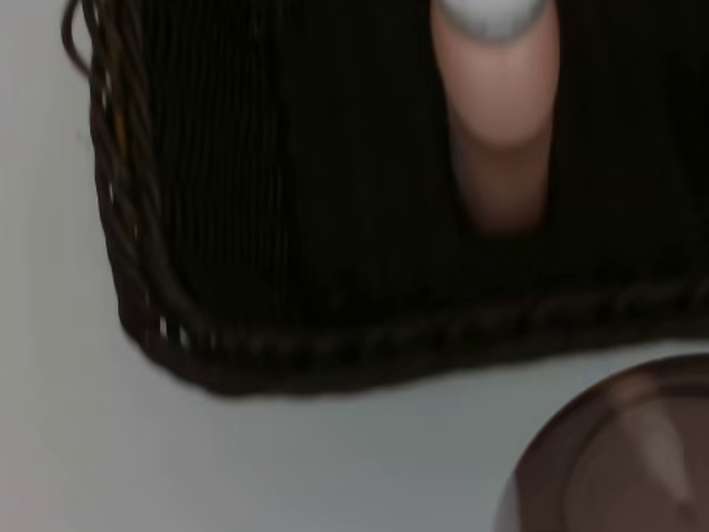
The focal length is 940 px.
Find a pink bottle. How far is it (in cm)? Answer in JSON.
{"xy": [496, 30], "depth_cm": 22.5}
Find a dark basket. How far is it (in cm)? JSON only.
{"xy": [247, 95], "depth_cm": 32.0}
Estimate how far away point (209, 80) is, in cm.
28.7
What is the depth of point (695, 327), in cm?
23.1
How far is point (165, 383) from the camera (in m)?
0.32
